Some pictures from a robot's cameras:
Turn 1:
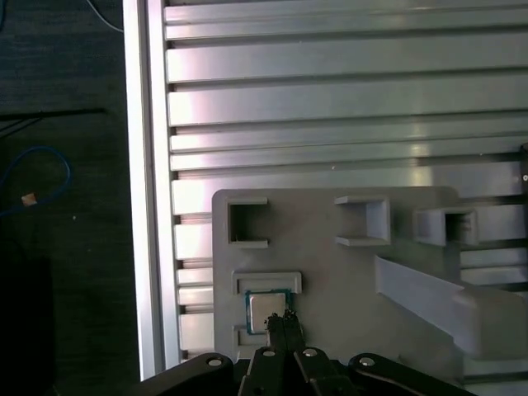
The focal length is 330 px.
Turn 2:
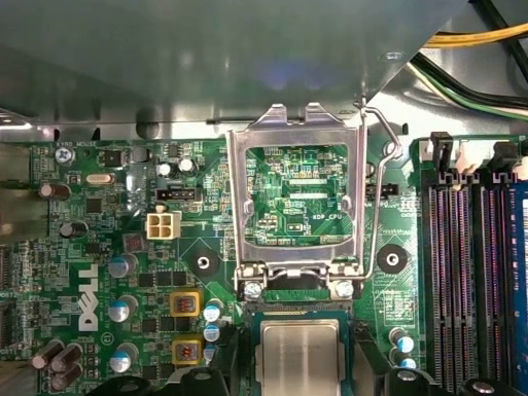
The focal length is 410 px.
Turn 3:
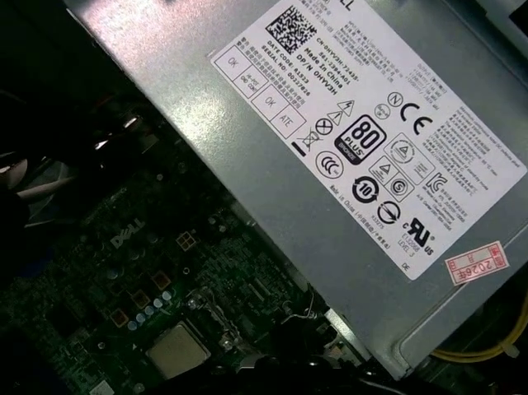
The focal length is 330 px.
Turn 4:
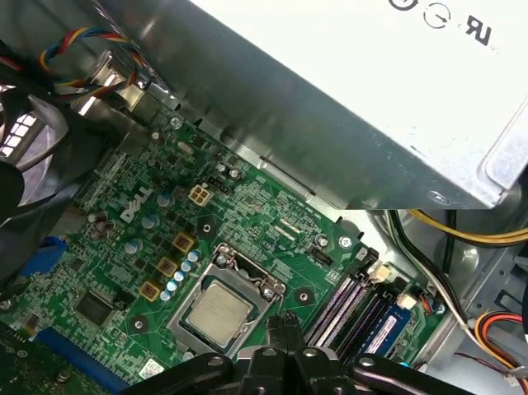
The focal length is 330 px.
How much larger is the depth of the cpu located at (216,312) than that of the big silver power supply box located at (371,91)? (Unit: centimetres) Looks like 13.3 cm.
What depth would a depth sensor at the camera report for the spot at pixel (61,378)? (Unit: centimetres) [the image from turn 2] Maybe 15.3 cm.
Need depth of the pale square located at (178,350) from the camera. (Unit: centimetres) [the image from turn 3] About 21.3 cm from the camera.
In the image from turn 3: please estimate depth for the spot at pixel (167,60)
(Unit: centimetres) I'd estimate 8.6 cm.
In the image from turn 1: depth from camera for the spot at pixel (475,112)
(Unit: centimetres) 29.7 cm, roughly.
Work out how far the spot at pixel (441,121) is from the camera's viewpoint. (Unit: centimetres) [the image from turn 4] The depth is 6.7 cm.
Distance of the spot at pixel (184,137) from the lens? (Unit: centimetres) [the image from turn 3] The camera is 8.5 cm from the spot at pixel (184,137).
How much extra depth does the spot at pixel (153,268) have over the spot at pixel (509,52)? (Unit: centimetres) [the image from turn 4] Estimated 14.1 cm.
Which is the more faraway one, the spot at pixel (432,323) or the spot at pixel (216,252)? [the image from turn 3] That's the spot at pixel (216,252).
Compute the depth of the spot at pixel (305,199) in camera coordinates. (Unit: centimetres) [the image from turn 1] That's 28.6 cm.
